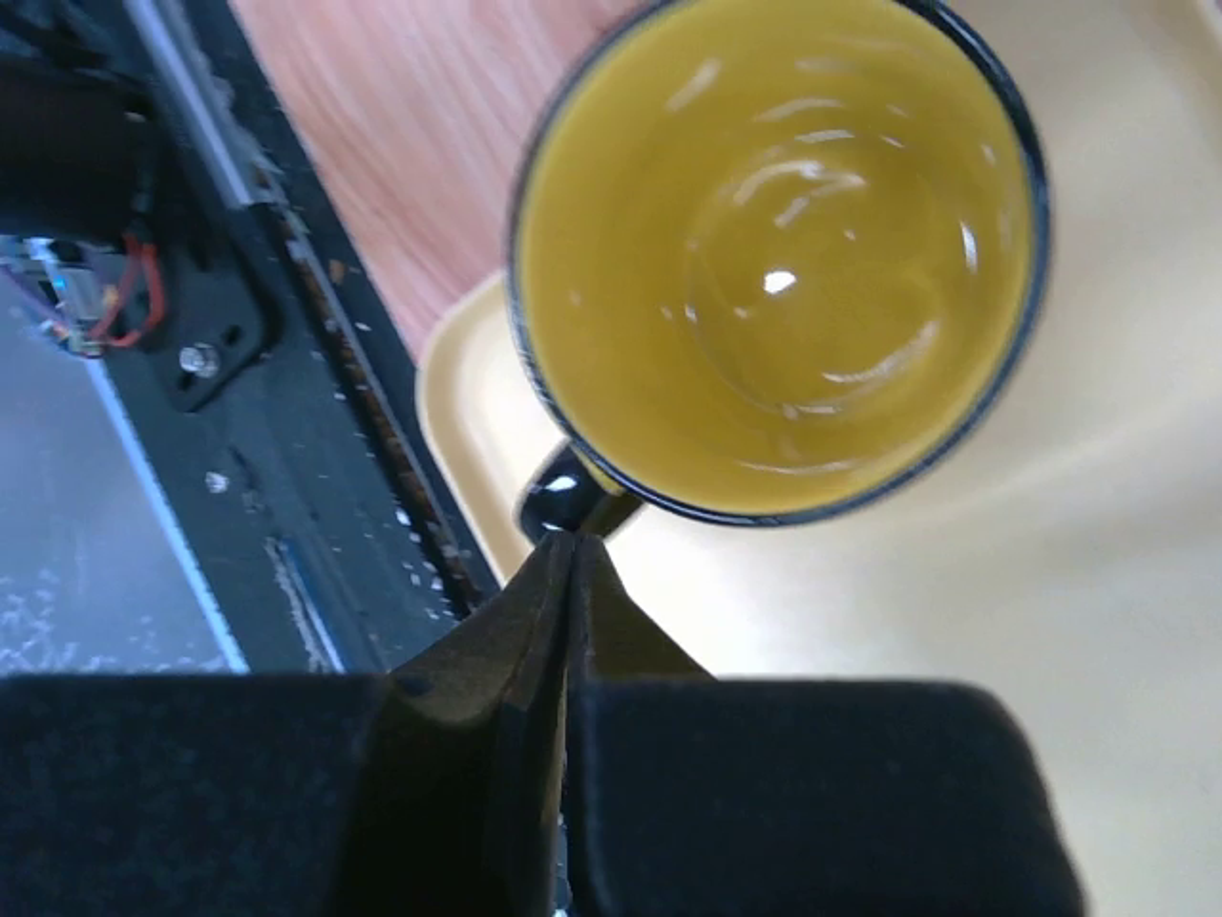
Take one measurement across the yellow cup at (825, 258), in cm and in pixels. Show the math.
True size ≈ 8.6 cm
Edge pixels: (508, 274), (1047, 247)
Size in pixels = √((1047 − 508)² + (274 − 247)²) = 540 px
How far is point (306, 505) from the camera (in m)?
0.292
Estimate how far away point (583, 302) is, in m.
0.148
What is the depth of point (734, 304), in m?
0.190
